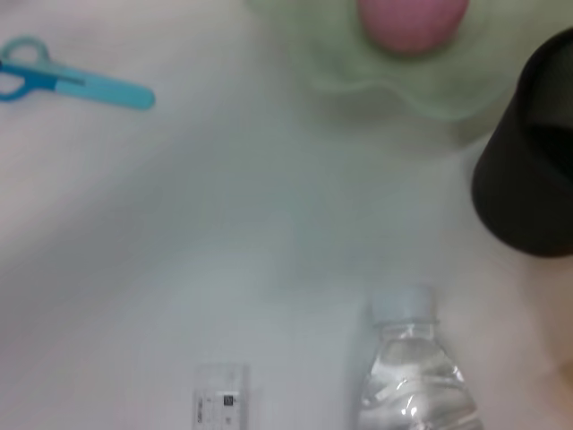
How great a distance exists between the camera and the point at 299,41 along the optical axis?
0.36 meters

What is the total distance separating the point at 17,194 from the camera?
0.35 metres

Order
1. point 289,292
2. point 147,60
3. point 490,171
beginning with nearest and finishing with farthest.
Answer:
point 490,171 < point 289,292 < point 147,60

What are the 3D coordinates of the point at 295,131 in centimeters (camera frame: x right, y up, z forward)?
(0.2, 5.4, 34.4)

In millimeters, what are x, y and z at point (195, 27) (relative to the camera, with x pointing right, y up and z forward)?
(-67, 131, 377)

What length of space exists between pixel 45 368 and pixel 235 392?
0.11 metres

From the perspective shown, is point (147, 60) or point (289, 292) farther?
point (147, 60)

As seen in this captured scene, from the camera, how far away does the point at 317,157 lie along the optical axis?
1.105 ft

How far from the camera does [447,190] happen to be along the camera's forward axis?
32.0 cm

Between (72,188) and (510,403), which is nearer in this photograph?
(510,403)

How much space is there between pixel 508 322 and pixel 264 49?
22.7 cm

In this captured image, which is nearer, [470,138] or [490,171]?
[490,171]

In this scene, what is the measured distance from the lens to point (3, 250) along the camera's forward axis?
34.4 cm

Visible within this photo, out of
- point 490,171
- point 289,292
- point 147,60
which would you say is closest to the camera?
point 490,171

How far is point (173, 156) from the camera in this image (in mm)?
349

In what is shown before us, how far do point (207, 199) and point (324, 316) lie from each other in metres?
0.10

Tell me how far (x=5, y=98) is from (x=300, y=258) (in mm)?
236

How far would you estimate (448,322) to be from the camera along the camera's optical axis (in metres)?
0.30

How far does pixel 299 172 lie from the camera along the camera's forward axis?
335 millimetres

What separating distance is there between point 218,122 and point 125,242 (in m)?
0.10

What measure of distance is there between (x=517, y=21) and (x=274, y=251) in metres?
0.21

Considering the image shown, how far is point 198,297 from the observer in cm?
31.9

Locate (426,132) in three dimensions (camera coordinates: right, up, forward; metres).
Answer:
(0.082, 0.052, 0.332)
